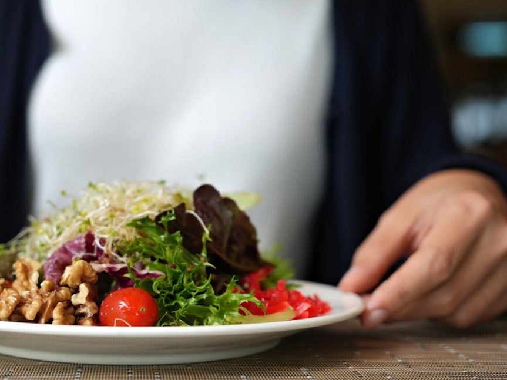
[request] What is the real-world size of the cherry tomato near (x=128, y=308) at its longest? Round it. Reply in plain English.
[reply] The longest measurement of the cherry tomato near (x=128, y=308) is around 0.03 m.
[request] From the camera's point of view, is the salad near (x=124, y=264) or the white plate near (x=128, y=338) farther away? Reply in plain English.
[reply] Of the white plate near (x=128, y=338) and the salad near (x=124, y=264), the one with the larger depth is the salad.
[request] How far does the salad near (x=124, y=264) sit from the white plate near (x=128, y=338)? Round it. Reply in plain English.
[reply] The segment joining the white plate near (x=128, y=338) and the salad near (x=124, y=264) has a length of 0.11 m.
